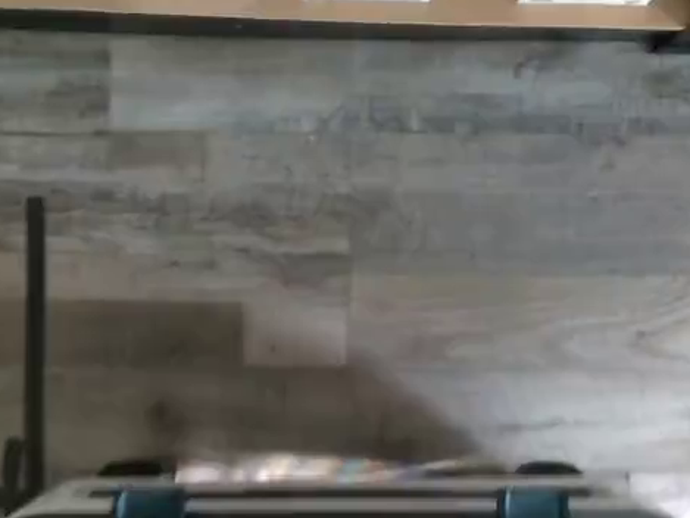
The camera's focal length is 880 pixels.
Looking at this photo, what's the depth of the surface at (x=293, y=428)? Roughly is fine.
0.90 metres
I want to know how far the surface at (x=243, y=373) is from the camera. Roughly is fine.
0.90 metres
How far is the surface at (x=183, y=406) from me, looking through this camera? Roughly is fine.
0.90 metres
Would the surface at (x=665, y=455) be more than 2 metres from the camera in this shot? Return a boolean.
false
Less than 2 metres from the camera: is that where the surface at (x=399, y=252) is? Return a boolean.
true
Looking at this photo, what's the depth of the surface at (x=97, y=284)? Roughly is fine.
0.90 metres
